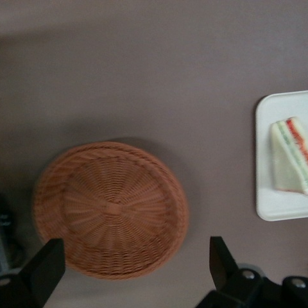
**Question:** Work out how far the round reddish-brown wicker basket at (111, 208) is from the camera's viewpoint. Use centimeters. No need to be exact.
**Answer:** 52 cm

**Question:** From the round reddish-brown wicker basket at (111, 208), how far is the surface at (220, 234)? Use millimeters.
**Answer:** 247 mm

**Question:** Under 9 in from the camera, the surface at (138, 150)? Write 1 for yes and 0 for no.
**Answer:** 0

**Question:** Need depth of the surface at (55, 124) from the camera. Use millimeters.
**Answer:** 492 mm

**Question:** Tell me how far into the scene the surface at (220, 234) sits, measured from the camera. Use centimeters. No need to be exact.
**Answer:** 54 cm

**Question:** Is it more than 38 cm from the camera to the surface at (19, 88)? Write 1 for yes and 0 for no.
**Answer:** 1

